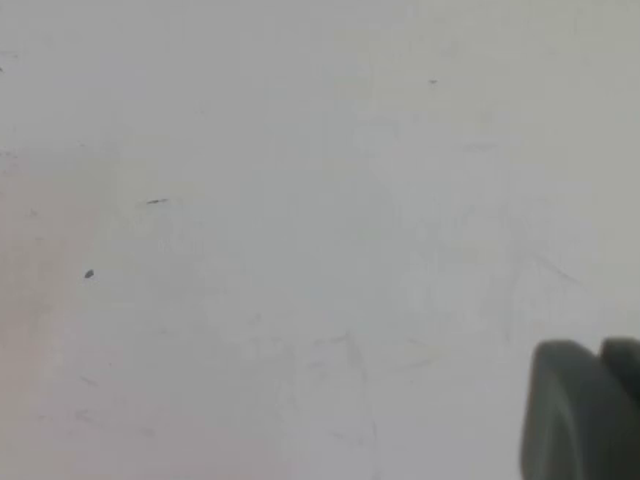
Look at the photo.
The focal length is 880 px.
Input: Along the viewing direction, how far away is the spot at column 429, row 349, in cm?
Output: 28.8 cm
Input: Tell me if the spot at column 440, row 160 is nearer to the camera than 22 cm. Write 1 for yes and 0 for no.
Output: 0
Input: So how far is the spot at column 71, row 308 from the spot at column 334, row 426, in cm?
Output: 10.9 cm
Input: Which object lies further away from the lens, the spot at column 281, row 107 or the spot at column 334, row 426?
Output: the spot at column 281, row 107
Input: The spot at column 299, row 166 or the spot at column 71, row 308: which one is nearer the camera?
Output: the spot at column 71, row 308
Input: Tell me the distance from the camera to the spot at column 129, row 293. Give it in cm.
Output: 31.4 cm
